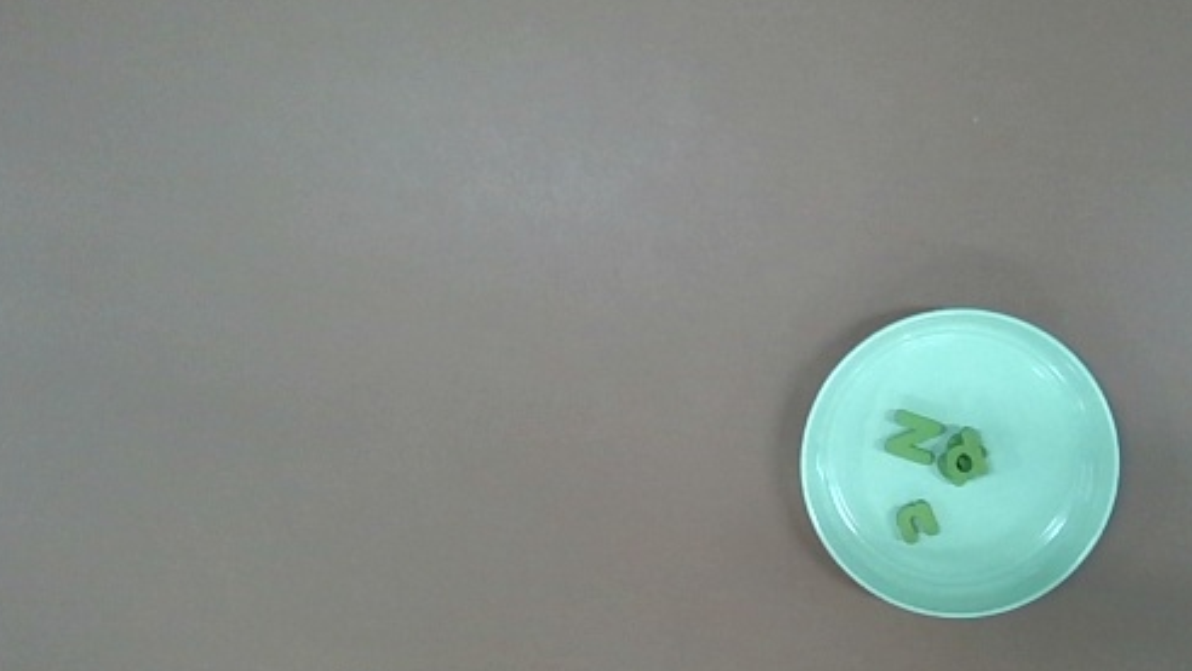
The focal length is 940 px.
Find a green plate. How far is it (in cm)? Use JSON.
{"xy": [987, 371], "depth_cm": 61.1}
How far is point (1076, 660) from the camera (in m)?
0.631
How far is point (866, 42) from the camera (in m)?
0.603
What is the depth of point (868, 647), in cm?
64.3
